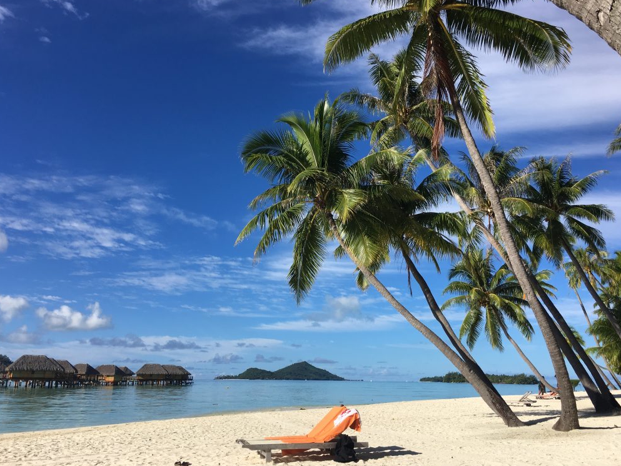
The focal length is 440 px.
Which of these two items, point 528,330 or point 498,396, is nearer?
point 498,396

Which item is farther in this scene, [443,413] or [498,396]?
[443,413]

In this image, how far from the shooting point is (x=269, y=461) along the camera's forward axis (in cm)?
687

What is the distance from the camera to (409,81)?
1566cm

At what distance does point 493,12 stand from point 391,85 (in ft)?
23.8

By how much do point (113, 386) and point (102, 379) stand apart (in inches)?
70.8

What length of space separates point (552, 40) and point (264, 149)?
814 cm

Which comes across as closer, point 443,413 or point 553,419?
point 553,419

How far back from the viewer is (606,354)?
2690cm

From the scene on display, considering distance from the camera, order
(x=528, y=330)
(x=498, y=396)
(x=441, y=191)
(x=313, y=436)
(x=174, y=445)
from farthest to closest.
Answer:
(x=528, y=330) > (x=441, y=191) > (x=498, y=396) > (x=174, y=445) > (x=313, y=436)

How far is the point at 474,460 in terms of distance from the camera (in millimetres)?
7330

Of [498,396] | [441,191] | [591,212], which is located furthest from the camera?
[591,212]

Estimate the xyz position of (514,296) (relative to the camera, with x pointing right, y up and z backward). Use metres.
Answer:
(11.81, -3.68, -25.22)

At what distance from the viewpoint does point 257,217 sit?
13.3m

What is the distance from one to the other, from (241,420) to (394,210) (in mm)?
9727

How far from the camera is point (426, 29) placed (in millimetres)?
10562

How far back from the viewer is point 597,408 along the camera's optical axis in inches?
529

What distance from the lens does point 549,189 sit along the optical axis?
1775 cm

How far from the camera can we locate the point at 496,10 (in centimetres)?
951

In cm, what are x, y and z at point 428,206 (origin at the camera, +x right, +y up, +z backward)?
(407, 91, -1505)

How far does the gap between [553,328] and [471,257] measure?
1426cm

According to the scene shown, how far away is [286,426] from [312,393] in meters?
39.4

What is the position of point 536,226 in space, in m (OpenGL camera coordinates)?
(9.01, 0.28, -17.37)
